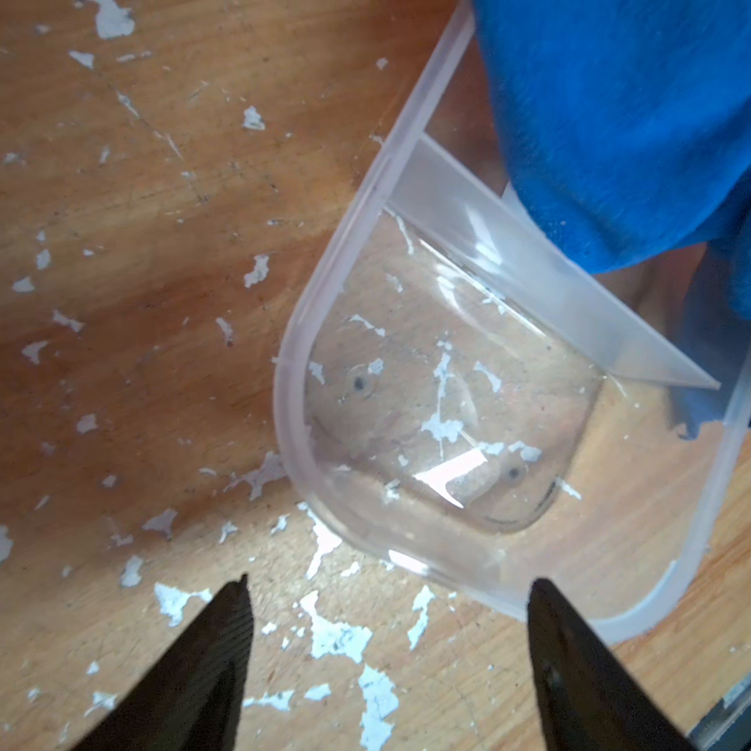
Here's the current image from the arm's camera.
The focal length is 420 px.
[INFO] forward reach from the fingertips to the divided lunch box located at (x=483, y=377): 8.3 centimeters
[INFO] the divided lunch box left-right relation to gripper: right
